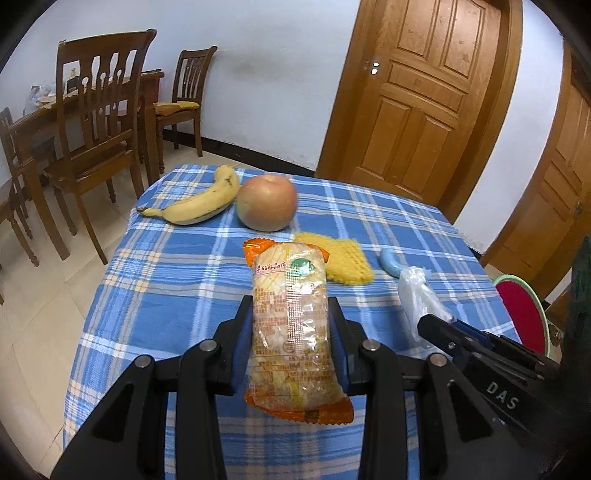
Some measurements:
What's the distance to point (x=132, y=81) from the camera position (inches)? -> 20.9 inches.
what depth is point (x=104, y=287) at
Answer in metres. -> 0.159 metres.
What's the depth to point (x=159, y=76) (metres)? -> 0.737 metres.
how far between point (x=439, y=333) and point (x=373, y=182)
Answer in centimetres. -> 156.7 centimetres.
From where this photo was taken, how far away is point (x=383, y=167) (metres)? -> 1.435 metres.
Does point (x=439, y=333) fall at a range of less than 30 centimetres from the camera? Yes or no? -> Yes.
